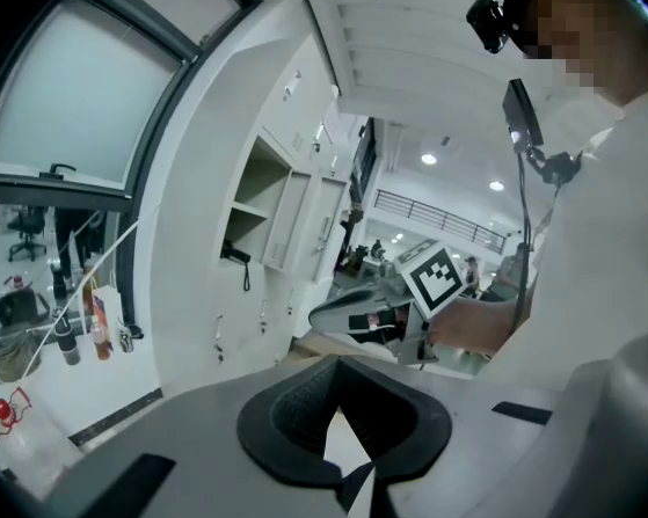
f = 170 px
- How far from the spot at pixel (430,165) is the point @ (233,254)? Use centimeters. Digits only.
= 642
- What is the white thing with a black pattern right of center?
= It is a panel with a square black-and-white fiducial marker on it.
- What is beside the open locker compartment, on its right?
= Its open locker door is next to it on the right.
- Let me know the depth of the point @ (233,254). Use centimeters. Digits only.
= 63
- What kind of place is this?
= It is an indoor workspace with white walls, lockers and ceiling lights.
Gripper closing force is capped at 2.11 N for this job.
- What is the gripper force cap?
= 2.11 N
